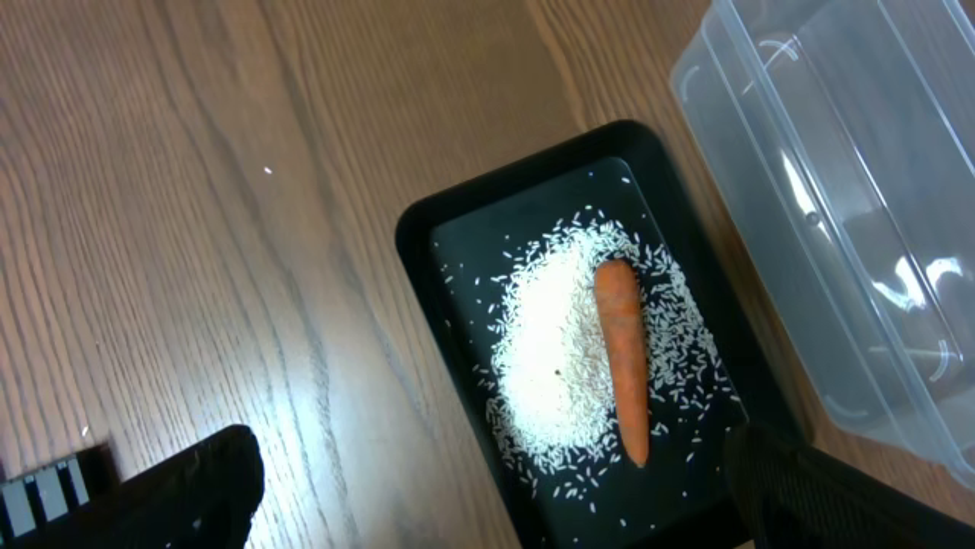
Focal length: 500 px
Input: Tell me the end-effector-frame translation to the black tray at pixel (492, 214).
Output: It's 0.001 m right, 0.044 m down and 0.266 m forward.
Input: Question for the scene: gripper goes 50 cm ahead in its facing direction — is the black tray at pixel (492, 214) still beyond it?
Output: no
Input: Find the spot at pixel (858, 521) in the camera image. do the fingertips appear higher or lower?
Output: In the camera image, the fingertips appear higher than the spot at pixel (858, 521).
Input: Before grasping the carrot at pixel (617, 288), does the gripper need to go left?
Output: no
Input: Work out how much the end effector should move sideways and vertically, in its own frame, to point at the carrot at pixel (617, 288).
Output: The in-plane displacement from the gripper axis to the carrot at pixel (617, 288) amounts to 0.083 m right and 0.079 m down.
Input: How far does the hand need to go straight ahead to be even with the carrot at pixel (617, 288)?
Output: Estimated 0.218 m.
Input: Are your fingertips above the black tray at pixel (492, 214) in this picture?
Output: No.
